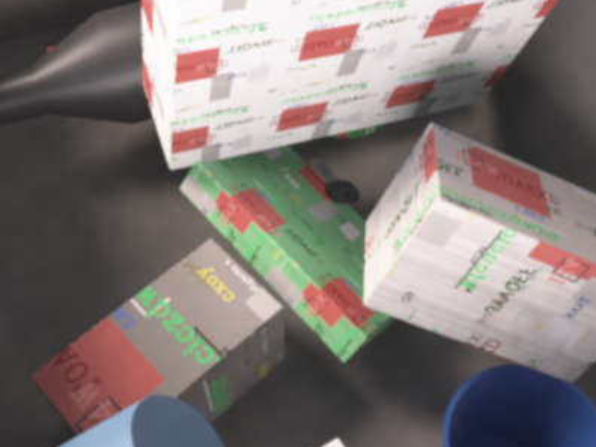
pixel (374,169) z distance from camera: 555 millimetres
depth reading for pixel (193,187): 449 millimetres
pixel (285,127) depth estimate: 441 millimetres
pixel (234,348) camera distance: 400 millimetres
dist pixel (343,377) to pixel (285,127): 159 millimetres
